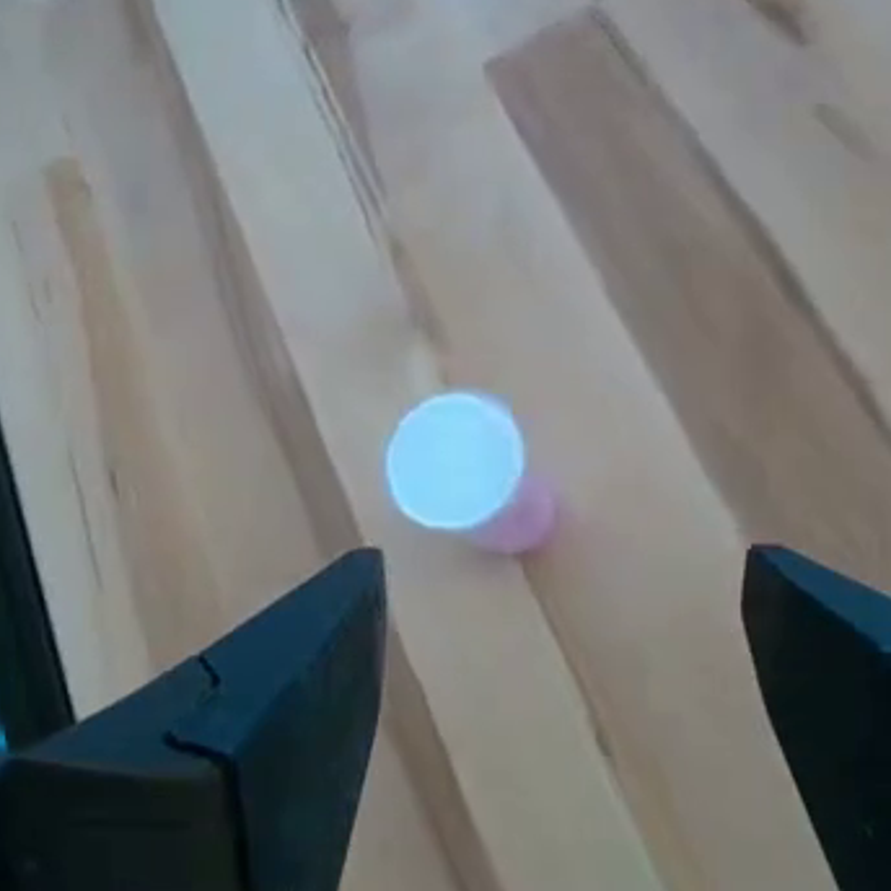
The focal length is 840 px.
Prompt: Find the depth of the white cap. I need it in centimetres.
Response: 16.0

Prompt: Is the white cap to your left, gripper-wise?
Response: yes

